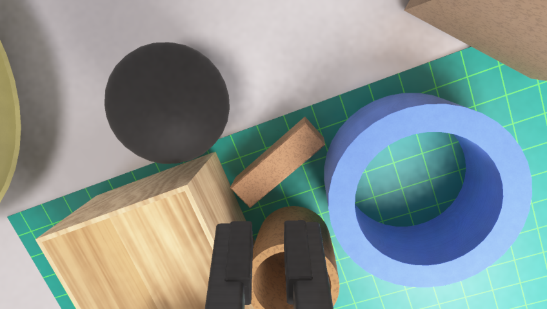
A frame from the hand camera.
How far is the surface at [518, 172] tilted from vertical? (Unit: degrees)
approximately 90°

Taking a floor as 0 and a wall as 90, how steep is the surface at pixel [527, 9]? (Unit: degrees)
approximately 90°

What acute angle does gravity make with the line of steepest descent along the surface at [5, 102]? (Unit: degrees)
approximately 63°

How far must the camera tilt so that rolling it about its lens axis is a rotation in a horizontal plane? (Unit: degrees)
approximately 16°

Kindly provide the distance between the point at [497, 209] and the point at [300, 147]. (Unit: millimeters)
approximately 111 mm

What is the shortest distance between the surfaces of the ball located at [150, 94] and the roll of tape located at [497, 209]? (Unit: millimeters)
approximately 64 mm

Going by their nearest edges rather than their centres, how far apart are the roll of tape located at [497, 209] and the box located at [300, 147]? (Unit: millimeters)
approximately 6 mm

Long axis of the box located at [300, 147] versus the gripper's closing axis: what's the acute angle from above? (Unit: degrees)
approximately 42°

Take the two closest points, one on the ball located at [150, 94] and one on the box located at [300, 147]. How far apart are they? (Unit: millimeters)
approximately 28 mm

